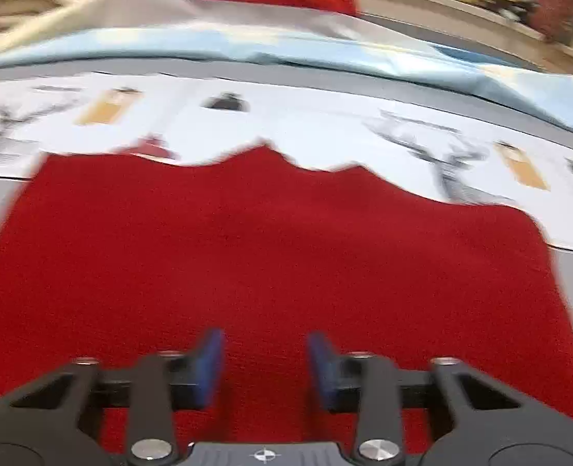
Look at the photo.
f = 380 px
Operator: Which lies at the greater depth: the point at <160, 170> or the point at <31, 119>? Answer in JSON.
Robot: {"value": "point at <31, 119>"}
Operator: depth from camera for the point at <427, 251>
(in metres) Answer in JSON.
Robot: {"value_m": 0.297}
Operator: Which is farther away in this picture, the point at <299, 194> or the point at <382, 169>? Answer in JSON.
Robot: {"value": "point at <382, 169>"}
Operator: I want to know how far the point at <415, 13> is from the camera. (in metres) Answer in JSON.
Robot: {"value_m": 1.166}
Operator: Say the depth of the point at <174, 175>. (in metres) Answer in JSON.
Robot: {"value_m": 0.334}
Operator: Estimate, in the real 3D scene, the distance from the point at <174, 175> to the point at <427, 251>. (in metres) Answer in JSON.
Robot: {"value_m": 0.227}
